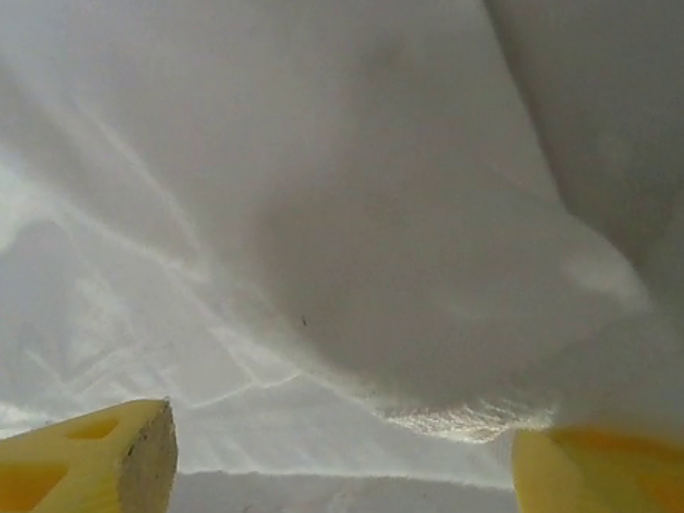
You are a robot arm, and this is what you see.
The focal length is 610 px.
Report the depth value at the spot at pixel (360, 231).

Roughly 10.4cm.

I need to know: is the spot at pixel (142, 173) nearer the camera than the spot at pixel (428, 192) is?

nope

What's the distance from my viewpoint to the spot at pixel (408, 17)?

8.0cm.

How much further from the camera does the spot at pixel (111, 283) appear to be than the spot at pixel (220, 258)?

Just about 3.4cm.

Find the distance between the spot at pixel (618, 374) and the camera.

Roughly 8.9cm from the viewpoint.

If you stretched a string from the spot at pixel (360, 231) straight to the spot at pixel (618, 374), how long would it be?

roughly 4.5cm

